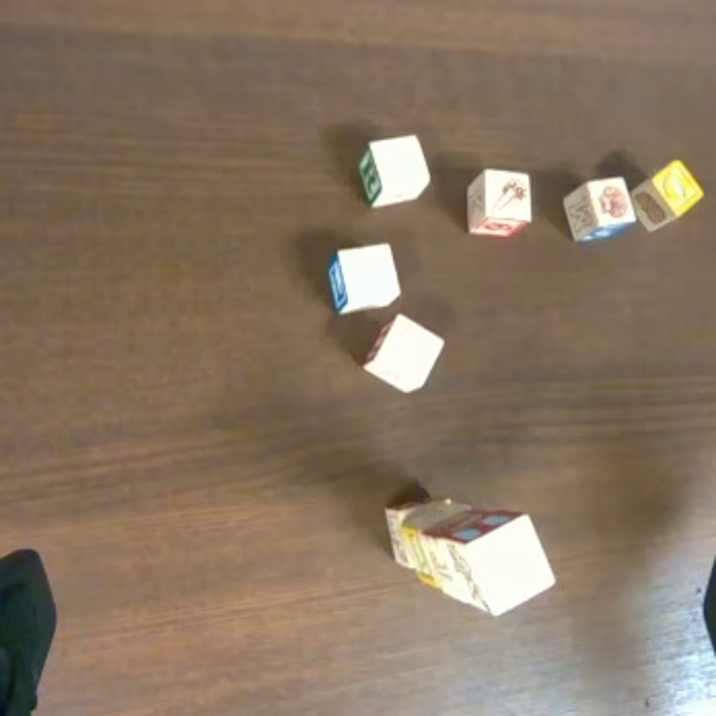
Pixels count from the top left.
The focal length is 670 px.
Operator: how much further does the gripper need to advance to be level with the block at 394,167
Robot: Projected onto the approach axis, the distance from the fingertips to the block at 394,167 comes to 0.322 metres.
